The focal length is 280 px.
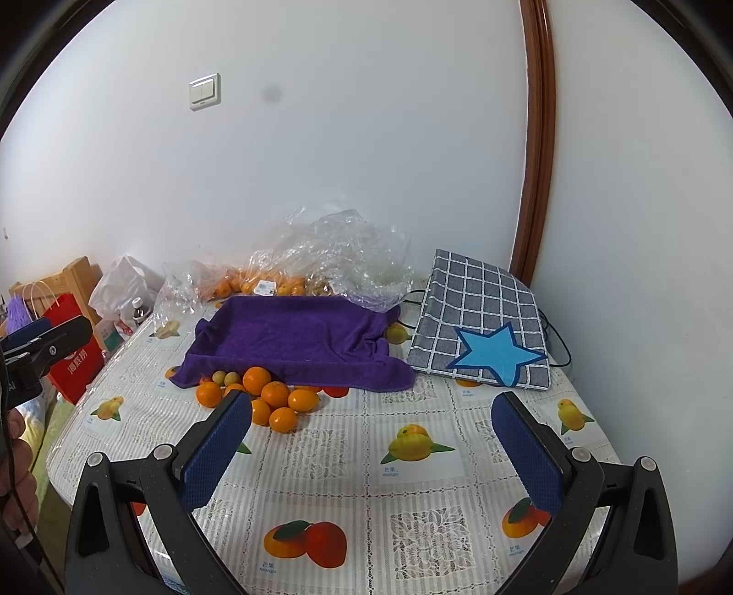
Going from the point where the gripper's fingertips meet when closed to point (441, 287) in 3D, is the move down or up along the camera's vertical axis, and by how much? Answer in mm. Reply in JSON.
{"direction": "up", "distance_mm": 87}

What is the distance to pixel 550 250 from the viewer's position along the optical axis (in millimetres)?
579

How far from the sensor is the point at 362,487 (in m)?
0.266

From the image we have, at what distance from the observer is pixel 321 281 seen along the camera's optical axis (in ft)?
2.033

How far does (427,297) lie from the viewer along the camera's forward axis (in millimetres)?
565

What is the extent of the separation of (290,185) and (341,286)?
27.9cm

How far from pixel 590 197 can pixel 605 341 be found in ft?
0.935

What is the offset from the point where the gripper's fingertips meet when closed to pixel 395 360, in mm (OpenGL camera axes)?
(33, -34, -273)

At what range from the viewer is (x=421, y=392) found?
1.297 feet

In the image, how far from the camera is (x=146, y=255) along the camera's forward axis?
67.9 centimetres

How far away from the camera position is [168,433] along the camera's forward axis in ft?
0.965

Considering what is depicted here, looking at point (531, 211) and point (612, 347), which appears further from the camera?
point (531, 211)

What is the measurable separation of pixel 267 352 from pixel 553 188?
0.715m

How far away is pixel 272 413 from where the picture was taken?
328 millimetres

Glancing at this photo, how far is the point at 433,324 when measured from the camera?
502mm

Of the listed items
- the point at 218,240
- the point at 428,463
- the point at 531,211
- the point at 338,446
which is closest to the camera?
the point at 428,463

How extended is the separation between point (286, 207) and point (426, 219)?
34.5 cm

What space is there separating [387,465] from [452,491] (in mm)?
81

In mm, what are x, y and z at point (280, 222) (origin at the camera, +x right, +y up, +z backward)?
(-227, 223, -651)

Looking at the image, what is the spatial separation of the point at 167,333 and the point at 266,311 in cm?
23.6

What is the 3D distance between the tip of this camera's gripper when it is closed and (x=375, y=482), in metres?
0.208

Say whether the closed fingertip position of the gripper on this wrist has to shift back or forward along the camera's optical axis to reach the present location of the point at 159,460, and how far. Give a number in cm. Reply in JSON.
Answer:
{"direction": "back", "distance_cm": 7.4}

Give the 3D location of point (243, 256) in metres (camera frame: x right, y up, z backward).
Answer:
(-0.349, 0.150, -0.702)

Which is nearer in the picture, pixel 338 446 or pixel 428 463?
pixel 428 463

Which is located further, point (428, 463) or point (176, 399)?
point (176, 399)

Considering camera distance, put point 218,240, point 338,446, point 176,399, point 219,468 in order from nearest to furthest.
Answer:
point 219,468, point 338,446, point 176,399, point 218,240

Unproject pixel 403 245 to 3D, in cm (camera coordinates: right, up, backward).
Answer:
(5.9, 12.4, -51.2)
